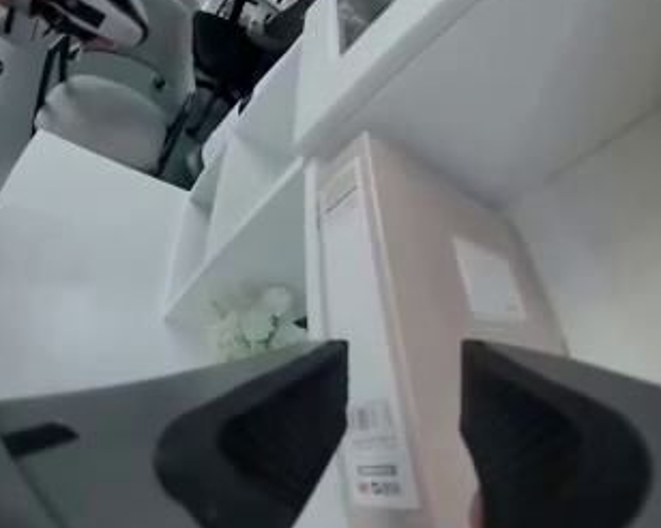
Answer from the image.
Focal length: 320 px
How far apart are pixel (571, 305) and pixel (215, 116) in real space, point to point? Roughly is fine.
As the crow flies, pixel (571, 305) to pixel (215, 116) is 199 cm.

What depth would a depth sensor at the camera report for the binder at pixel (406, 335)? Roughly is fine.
The z-distance from the camera to the binder at pixel (406, 335) is 15 cm.

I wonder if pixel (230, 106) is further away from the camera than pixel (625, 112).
Yes.

